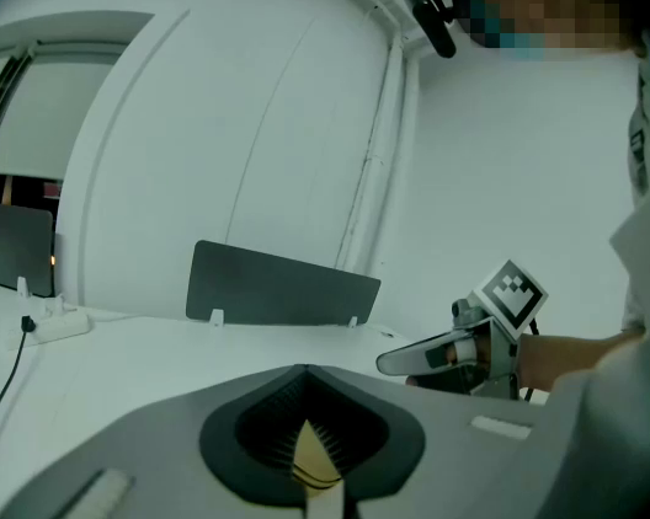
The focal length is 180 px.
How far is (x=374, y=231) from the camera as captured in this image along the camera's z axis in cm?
99.9

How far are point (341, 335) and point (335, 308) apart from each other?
116 mm

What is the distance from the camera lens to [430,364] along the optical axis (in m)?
0.164

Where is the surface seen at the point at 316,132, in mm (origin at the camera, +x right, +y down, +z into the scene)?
(-23, -533, 701)

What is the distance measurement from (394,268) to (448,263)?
0.921 feet

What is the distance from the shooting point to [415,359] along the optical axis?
17.3cm

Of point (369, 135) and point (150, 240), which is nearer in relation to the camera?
point (150, 240)

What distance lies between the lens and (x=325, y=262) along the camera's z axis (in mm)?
850

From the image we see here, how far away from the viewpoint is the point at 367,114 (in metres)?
0.851

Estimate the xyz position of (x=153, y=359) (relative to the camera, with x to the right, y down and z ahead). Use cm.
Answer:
(-35.4, 20.6, 25.9)

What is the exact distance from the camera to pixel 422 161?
988 mm

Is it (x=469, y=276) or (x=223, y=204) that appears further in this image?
(x=469, y=276)

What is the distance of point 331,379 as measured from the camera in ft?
0.275

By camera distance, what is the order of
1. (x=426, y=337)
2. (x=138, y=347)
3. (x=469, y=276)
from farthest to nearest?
(x=426, y=337)
(x=469, y=276)
(x=138, y=347)

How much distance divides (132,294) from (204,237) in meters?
0.306

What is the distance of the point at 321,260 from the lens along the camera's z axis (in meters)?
0.834

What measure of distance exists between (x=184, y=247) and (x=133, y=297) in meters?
0.236

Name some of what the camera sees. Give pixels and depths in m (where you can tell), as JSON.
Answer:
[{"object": "dark divider panel", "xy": [280, 288], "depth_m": 0.592}, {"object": "yellow container", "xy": [314, 451]}]
